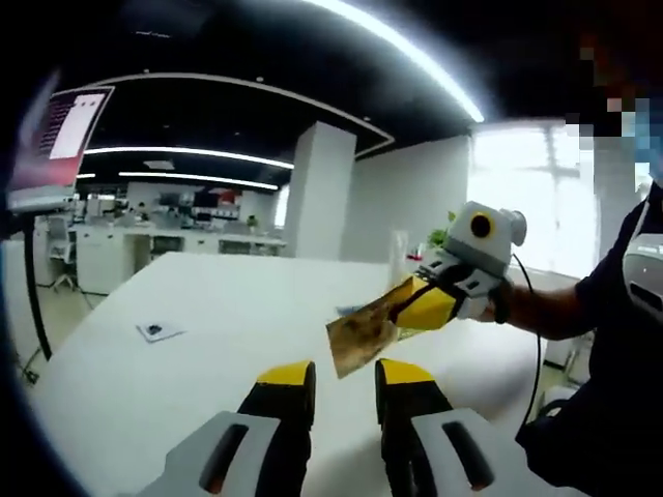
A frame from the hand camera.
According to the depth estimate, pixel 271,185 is 5362 millimeters from the camera.
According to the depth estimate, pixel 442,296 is 150 millimeters from the camera.
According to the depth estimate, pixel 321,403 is 179 millimeters from the camera.
